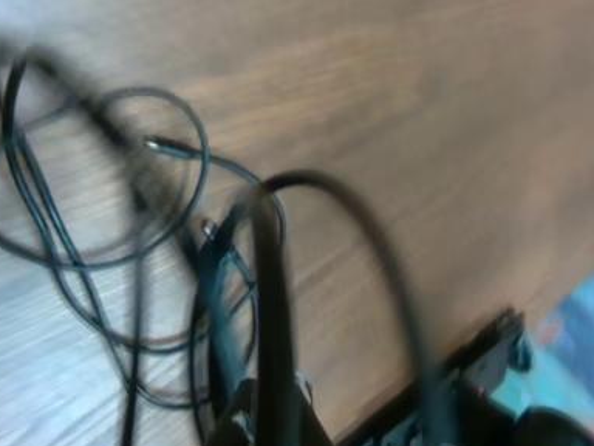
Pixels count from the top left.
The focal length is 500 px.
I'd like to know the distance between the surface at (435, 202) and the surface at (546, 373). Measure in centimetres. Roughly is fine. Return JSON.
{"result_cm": 87}
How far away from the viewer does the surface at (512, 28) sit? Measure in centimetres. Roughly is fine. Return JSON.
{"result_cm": 47}
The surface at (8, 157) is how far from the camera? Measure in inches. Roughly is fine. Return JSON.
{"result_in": 10}
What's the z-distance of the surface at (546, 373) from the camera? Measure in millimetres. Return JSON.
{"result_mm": 1138}
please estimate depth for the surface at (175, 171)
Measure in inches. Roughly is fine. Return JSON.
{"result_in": 12}
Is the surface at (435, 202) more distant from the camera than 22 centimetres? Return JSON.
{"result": true}
